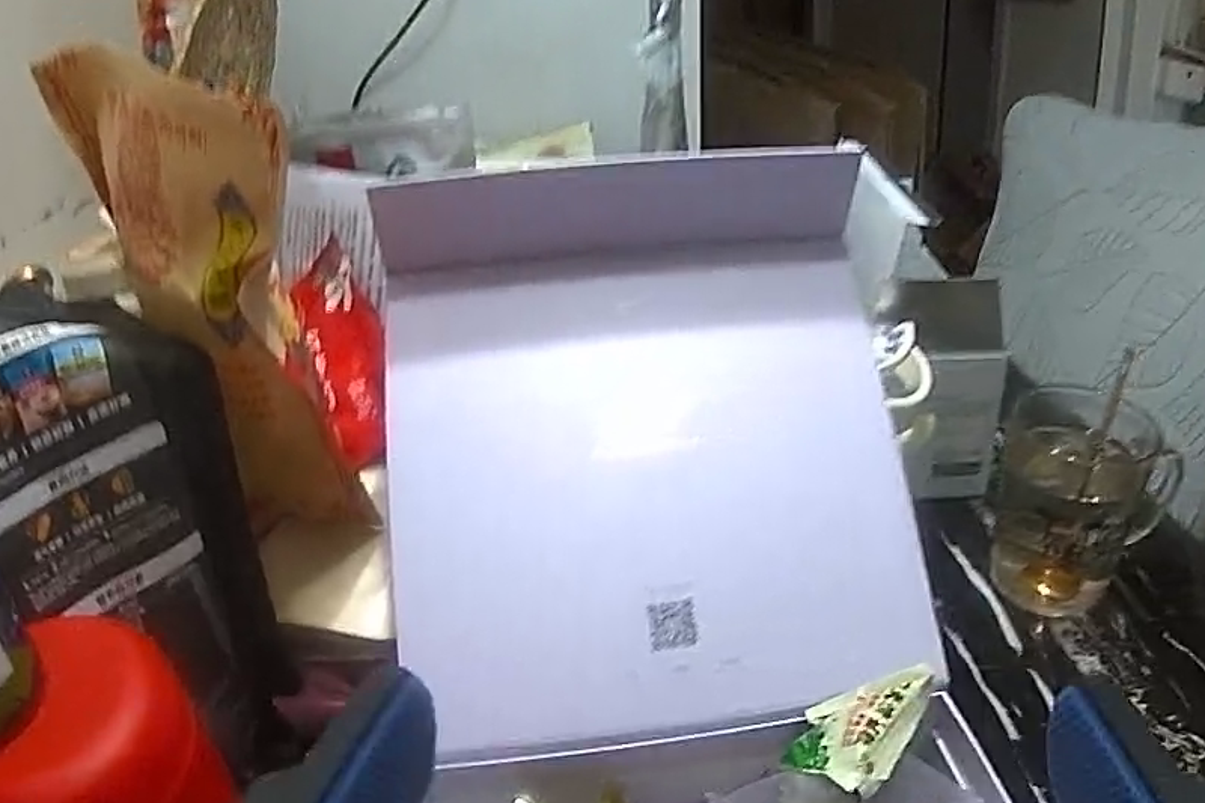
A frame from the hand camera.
<question>How broad is the lid at (648,506)? Answer in centimetres. Round it. Reply in plain English.</question>
<answer>The breadth of the lid at (648,506) is about 22 cm.</answer>
<question>What is the depth value of the white box at (631,384)? Answer in centimetres. Round it. Reply in plain English.</question>
<answer>The distance between the lens and the white box at (631,384) is 40 cm.</answer>
